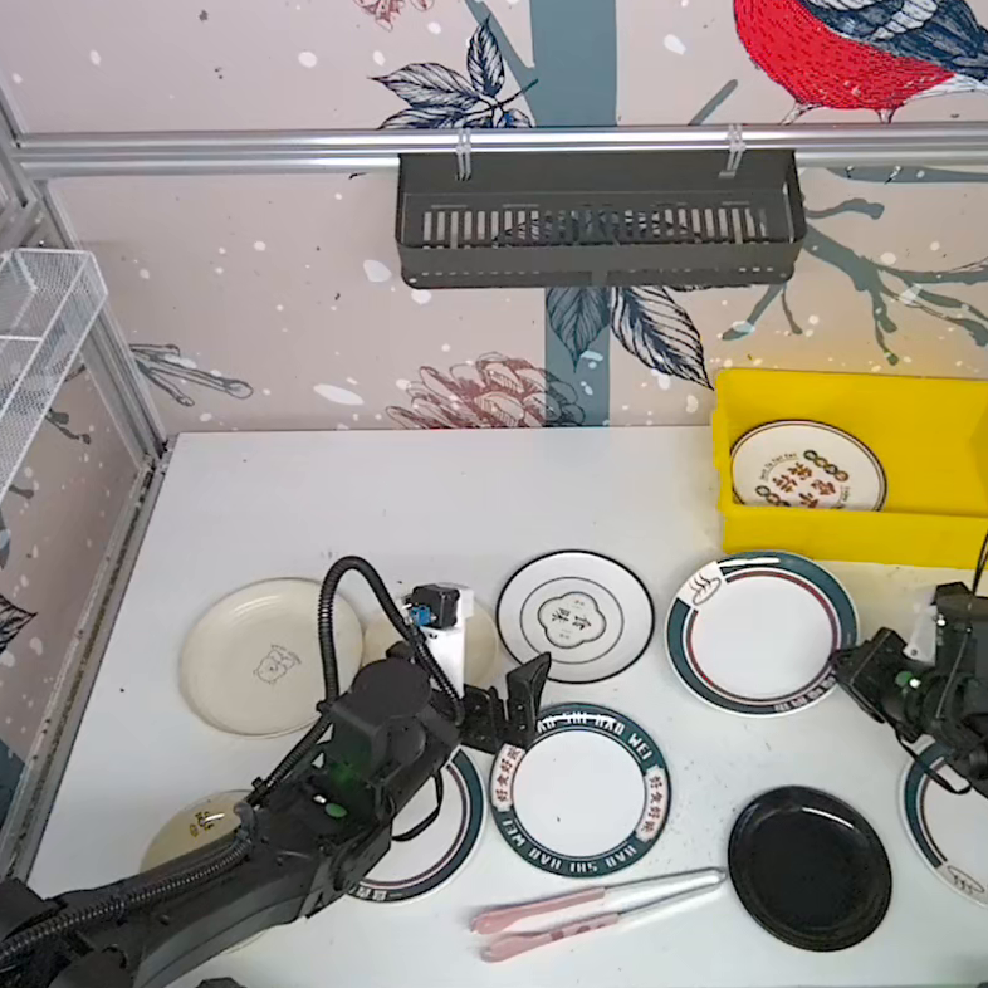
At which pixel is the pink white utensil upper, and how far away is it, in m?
(485, 920), 0.821 m
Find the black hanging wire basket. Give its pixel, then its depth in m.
(466, 230), 0.967 m
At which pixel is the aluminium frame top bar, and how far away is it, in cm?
(390, 159), 94.4 cm
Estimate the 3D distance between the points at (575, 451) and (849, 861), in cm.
63.2
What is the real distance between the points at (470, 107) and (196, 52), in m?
0.276
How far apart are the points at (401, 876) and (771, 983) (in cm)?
34.6
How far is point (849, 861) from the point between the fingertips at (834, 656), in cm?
19.6
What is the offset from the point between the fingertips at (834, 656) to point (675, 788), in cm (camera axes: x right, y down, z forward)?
-16.6, 12.7, -2.7
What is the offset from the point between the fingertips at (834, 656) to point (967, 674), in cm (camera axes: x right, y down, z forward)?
3.4, -2.0, -21.9
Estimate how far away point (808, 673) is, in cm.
94.9
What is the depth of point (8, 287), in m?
0.931
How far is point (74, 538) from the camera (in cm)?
113.7
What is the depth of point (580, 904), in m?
0.835
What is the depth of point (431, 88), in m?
0.946
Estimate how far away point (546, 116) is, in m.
0.978
